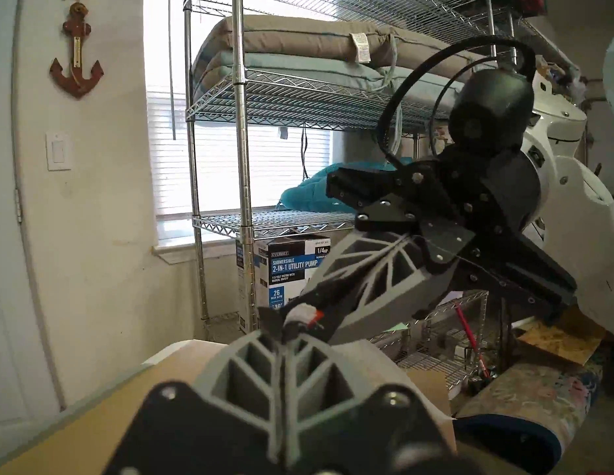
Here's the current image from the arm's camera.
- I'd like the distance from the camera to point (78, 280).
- Its depth is about 97.2cm.
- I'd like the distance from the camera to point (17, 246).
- Its depth is about 85.8cm.
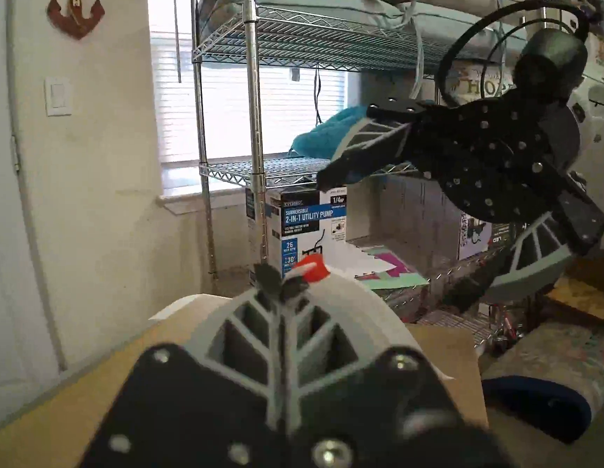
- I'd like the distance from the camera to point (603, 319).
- Its depth is about 142.6cm.
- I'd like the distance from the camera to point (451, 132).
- Its depth is about 20.2cm.
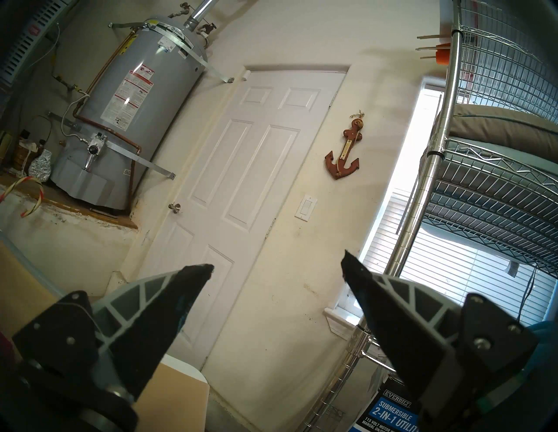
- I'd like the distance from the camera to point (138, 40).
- Its depth is about 122.7cm.
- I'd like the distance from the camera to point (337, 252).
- Its depth is about 87.0cm.
